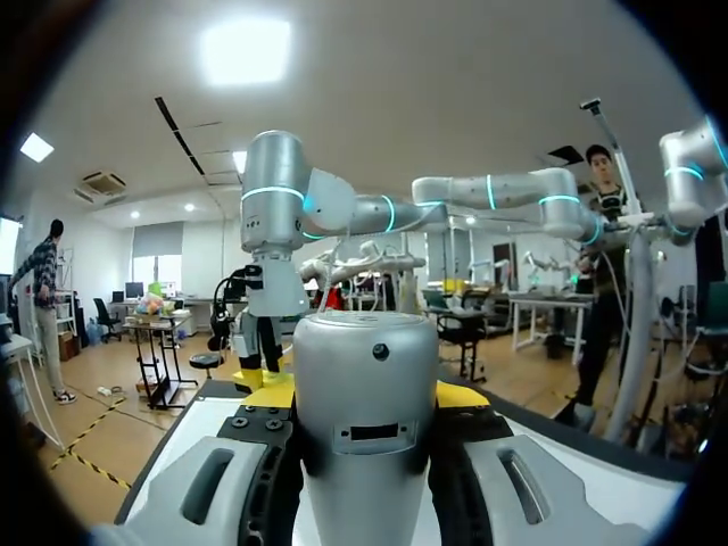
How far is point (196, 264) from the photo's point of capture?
3.754 m

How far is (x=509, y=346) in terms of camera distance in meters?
3.147

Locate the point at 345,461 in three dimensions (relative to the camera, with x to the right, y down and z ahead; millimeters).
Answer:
(-8, 59, 62)

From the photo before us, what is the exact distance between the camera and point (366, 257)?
151.8cm

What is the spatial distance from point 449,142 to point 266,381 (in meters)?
3.028

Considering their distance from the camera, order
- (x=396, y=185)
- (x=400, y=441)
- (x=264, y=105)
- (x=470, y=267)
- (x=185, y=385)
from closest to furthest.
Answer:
(x=400, y=441)
(x=264, y=105)
(x=185, y=385)
(x=396, y=185)
(x=470, y=267)

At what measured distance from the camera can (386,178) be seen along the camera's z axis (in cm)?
354.5

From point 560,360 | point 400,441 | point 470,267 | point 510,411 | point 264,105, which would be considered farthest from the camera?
point 470,267

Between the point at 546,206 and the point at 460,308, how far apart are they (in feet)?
5.983

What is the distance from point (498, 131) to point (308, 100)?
204.4 cm

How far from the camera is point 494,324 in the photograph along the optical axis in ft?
13.572

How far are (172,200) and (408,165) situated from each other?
396.3 cm

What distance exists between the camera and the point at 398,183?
12.446ft

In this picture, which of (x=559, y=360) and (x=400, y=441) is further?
(x=559, y=360)

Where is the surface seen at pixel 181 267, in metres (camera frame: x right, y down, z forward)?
(-3.680, -0.269, 3.654)

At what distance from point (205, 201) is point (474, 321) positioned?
4.462 meters

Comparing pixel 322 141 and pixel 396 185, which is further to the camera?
pixel 396 185

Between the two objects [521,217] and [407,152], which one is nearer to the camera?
[407,152]

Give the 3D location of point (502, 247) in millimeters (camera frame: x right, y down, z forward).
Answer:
(3014, -778, 4859)

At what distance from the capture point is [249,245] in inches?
11.81

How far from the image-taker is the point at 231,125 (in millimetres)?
1773

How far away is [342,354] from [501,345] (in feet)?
12.770

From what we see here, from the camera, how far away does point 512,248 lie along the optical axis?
468.6 centimetres
